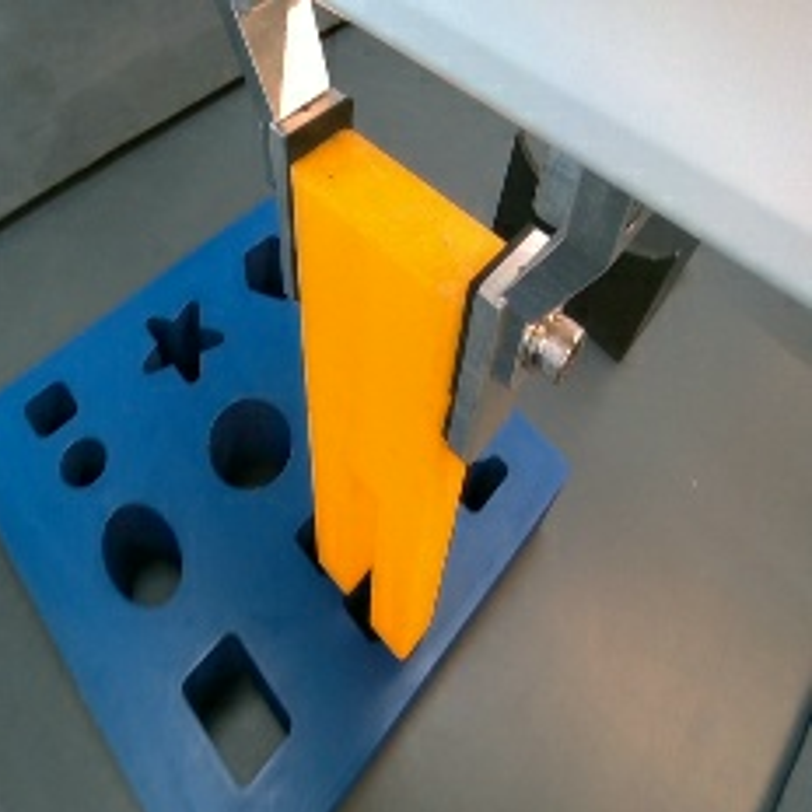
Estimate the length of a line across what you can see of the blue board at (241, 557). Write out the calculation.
Actual size: about 22.7 cm
Edges: (25, 374), (407, 698)
Size in the image = sqrt((407 - 25)^2 + (698 - 374)^2) = 501 px
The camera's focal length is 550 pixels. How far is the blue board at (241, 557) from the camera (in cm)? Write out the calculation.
Distance = focal length * actual size / size in the image = 550 * 22.7 / 501 = 24.9 cm
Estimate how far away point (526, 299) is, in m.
0.102
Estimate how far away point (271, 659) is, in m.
0.232
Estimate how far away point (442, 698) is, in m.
0.276
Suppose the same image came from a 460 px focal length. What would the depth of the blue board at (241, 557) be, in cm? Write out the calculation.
Distance = focal length * actual size / size in the image = 460 * 22.7 / 501 = 20.8 cm
